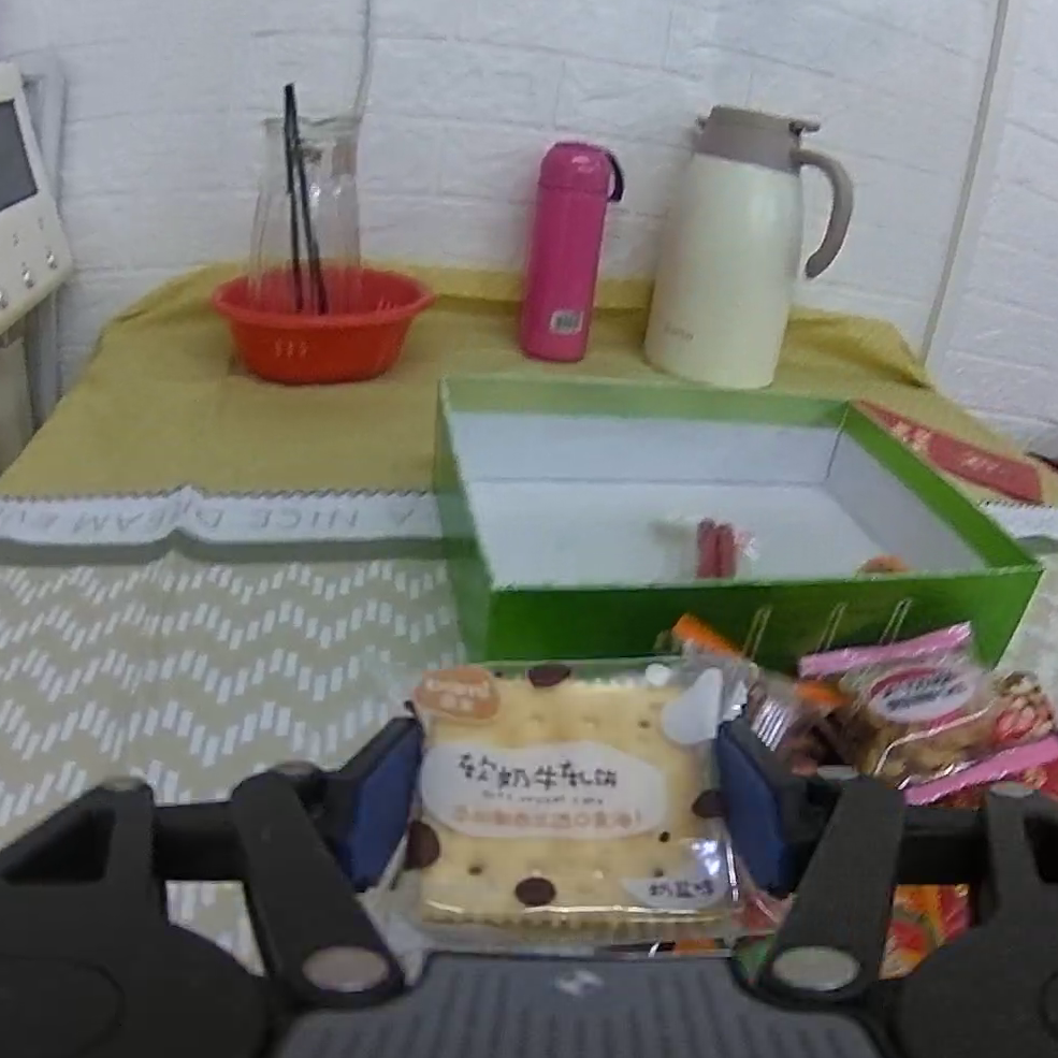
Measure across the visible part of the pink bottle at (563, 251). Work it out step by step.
Real size ≈ 6.3 cm
Edge pixels: (530, 247), (600, 256)
Apparent size = √((600 - 530)² + (256 - 247)²) = 71 px
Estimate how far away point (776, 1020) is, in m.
0.054
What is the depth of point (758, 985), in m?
0.060
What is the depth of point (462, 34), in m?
0.613
